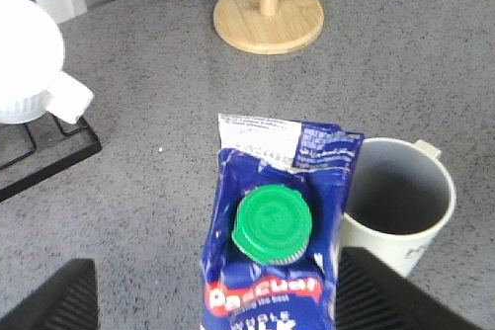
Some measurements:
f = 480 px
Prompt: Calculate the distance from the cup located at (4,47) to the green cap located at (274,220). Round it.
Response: 10 inches

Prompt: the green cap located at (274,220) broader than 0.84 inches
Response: Yes

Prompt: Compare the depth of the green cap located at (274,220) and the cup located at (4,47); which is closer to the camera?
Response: The green cap

